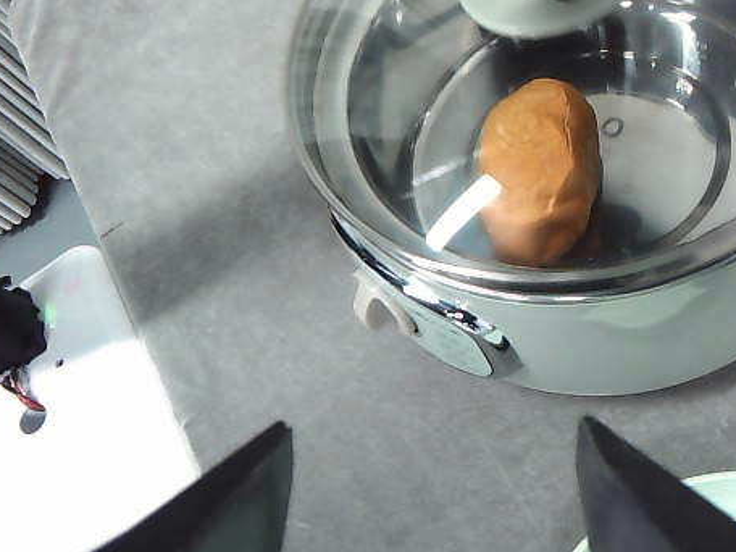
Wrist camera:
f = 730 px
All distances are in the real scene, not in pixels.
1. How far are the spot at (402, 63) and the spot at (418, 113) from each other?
Approximately 3.2 cm.
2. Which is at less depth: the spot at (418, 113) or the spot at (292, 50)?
The spot at (292, 50) is nearer the lens.
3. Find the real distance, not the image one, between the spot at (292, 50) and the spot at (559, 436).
22.9 cm or so.
